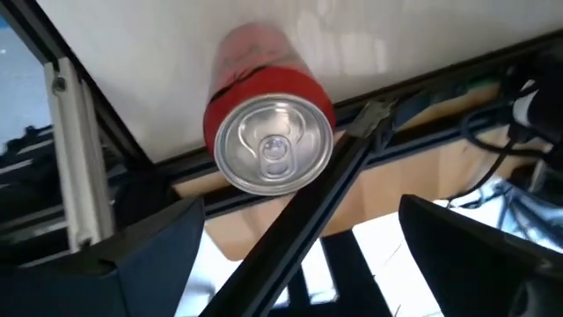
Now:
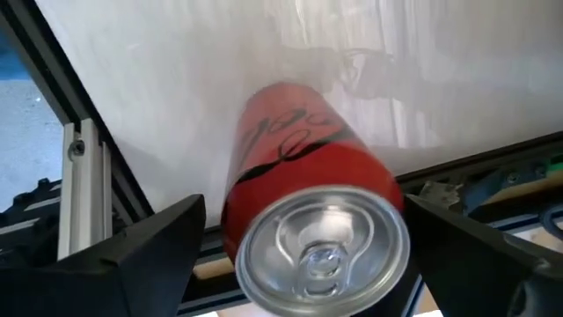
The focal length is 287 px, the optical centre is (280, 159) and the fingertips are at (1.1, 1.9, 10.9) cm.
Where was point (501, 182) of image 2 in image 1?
[428, 100]
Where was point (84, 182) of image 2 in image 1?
[71, 117]
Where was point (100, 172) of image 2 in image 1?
[84, 107]
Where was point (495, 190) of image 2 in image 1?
[423, 107]
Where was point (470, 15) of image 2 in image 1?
out of view
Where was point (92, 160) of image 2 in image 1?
[75, 97]
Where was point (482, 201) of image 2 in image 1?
[411, 116]
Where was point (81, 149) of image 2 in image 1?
[63, 86]
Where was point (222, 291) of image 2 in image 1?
[208, 204]
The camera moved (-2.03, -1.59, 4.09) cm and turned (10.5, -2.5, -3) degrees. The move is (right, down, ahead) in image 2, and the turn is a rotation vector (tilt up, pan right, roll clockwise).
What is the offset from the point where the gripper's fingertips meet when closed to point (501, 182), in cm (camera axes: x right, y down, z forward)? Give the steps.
Same point in image 1: (428, 100)
Lens distortion: small
Without the rotation = (428, 100) rotated by (-10.5, 2.5, 3) degrees = (443, 161)
Parallax in x = 443 − 501 = -58 px
Pixels from centre = 443 − 280 = 163 px
Depth = (focal length × move right − pixels from centre × move ahead) / parallax = (287 × (-2.03) − 163 × 4.09) / (-58) = (-582.61 − 666.67) / (-58) = -1249.28 / (-58) = 21.5 cm
Right of the camera ≈ 16.8 cm
Down from the camera ≈ 1.8 cm
Offset = (right, down, depth) − fingertips = (16.8, 1.8, 21.5) − (1.1, 1.9, 10.9) = (15.7, -0.1, 10.6) cm
Would the fingertips close on that exact spot? no
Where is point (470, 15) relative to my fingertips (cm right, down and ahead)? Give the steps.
Same point in image 1: out of view, so can't triangulate
Estimated depth ≈ 17.8 cm
Right of the camera ≈ 11.9 cm
Down from the camera ≈ -9.1 cm
Offset = (right, down, depth) − fingertips = (11.9, -9.1, 17.8) − (1.1, 1.9, 10.9) = (10.8, -11.0, 6.9) cm
Would the fingertips close on that exact spot? no
